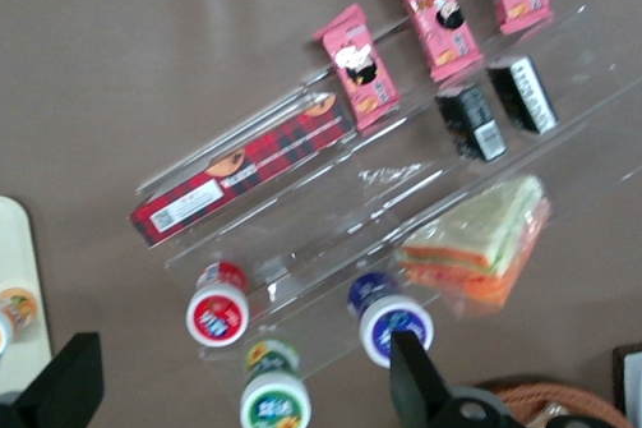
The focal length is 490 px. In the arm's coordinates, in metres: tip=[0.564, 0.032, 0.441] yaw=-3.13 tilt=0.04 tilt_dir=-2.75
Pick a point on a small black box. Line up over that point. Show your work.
Small black box: at (475, 133)
Going straight down, the gripper lands at: (262, 182)
Error right in the image ≈ 0.201 m
Error up in the image ≈ 0.046 m
Image right, in the arm's axes = (cos(yaw), sin(yaw)) = (cos(-3.13), sin(-3.13)) = (-1.000, -0.012)
Image up, in the arm's axes = (-sin(yaw), cos(yaw)) = (0.012, -1.000)
Move = error right × image right + error up × image up = 0.201 × (-1.000, -0.012) + 0.046 × (0.012, -1.000) = (-0.200, -0.048) m
Target = tip + move = (0.564, 0.032) + (-0.200, -0.048) = (0.364, -0.016) m
Length of the move = √((-0.200)² + (-0.048)²) = 0.206 m
Already lined up (within 0.02 m)? 0.206 ≥ 0.02, so no
